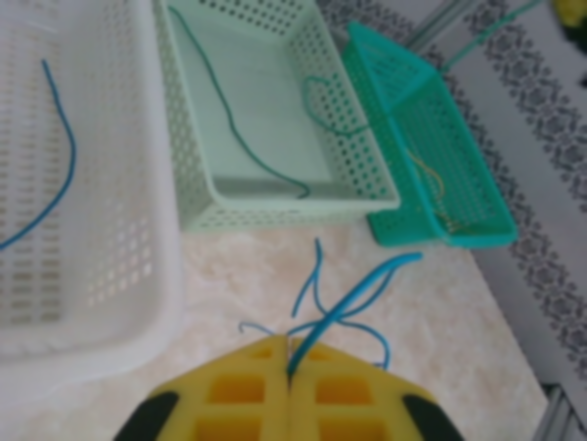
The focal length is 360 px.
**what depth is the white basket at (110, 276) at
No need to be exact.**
23 cm

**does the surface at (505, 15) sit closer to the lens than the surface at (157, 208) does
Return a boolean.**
false

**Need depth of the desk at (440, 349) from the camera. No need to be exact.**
49 cm

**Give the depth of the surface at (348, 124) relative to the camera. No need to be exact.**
47 cm

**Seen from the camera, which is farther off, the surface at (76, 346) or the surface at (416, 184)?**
the surface at (416, 184)

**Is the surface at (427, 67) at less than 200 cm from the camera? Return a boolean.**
true

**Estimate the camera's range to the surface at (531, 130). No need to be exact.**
65 cm

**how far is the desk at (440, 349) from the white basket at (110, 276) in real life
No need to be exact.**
44 cm

